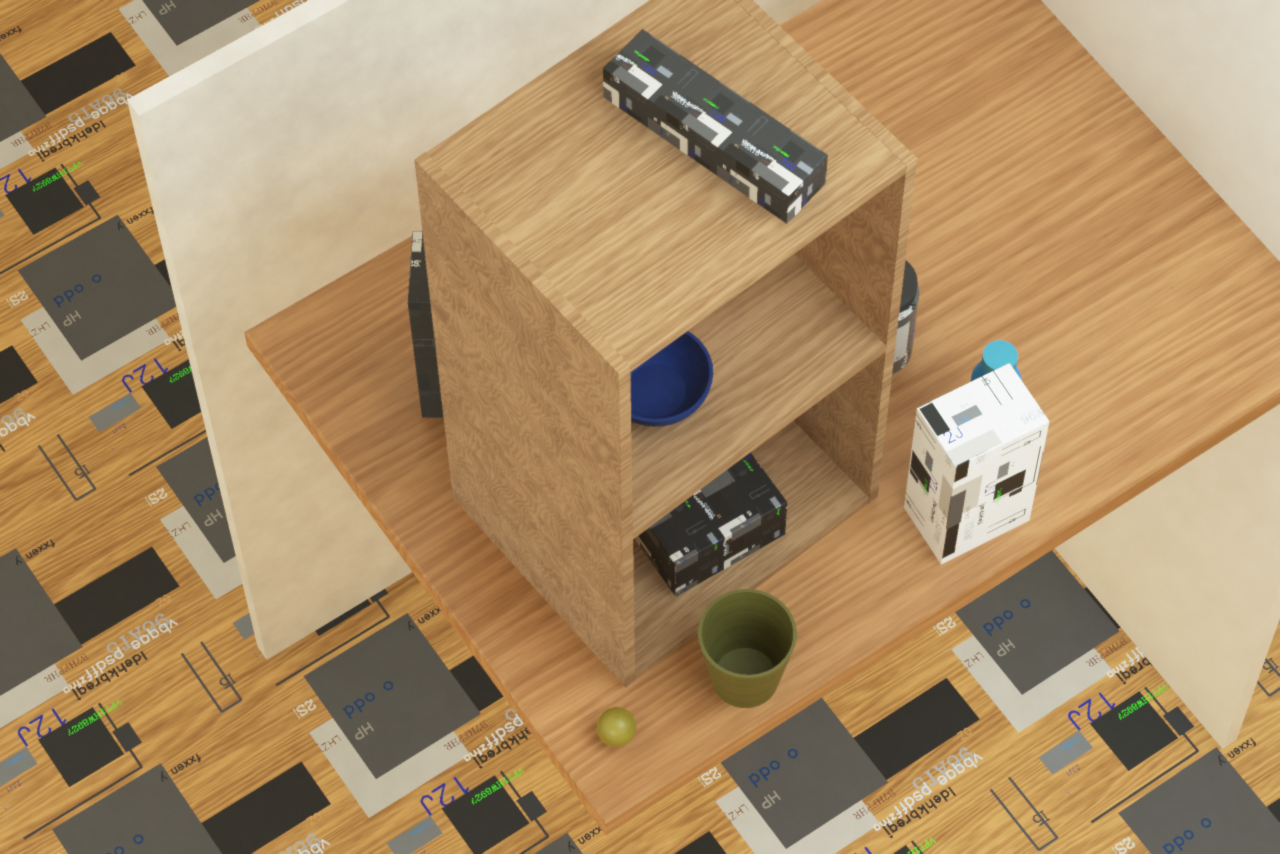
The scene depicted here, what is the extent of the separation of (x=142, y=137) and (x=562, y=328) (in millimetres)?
647

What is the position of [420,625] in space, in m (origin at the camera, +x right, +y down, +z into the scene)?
(-0.252, 0.228, 3.982)

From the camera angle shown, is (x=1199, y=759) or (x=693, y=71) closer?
(x=693, y=71)

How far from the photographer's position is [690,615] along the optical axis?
2.99 metres

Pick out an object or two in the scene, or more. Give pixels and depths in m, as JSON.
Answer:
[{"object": "ball", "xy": [616, 727], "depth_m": 2.915}]

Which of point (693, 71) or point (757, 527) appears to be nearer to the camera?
point (693, 71)

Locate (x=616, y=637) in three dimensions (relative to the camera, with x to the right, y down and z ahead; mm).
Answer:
(-20, 176, 2899)

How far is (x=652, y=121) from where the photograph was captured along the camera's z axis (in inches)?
101.67

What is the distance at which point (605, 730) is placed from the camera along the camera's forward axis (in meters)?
2.92

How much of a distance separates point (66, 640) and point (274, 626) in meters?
0.26

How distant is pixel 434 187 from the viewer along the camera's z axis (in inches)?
101.72

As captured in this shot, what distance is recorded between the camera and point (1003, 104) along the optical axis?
325.5 cm

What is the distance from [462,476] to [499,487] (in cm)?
8.1

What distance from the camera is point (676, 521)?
2.96 metres

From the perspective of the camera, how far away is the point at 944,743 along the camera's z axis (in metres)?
3.91

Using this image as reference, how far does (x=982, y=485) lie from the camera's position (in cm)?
292.5

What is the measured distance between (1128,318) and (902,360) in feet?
0.71

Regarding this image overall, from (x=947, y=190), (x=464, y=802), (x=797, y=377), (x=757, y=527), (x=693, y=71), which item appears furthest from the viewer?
(x=464, y=802)
